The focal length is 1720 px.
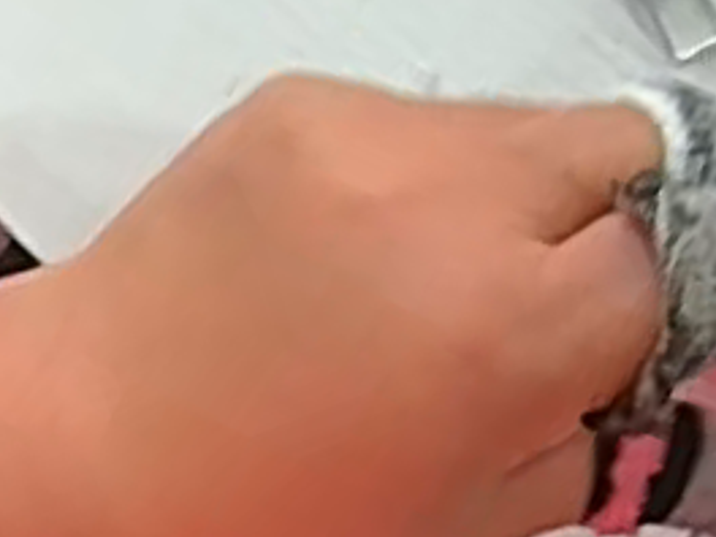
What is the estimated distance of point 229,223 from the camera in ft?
0.775

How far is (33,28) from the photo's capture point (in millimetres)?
347

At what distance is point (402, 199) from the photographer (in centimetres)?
22.2

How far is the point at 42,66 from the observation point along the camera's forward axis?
0.346 meters

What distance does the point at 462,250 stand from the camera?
22.0 cm

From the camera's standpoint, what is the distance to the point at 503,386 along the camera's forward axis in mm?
219

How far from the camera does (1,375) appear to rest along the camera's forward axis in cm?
24.2

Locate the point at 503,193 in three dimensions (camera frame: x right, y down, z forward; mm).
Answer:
(19, -10, 226)

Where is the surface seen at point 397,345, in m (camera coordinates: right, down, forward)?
(0.005, 0.010, 0.217)

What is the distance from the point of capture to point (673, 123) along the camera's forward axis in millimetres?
232

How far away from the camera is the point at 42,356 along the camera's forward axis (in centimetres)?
24.1

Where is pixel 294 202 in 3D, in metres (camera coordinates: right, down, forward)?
(-0.008, -0.009, 0.228)
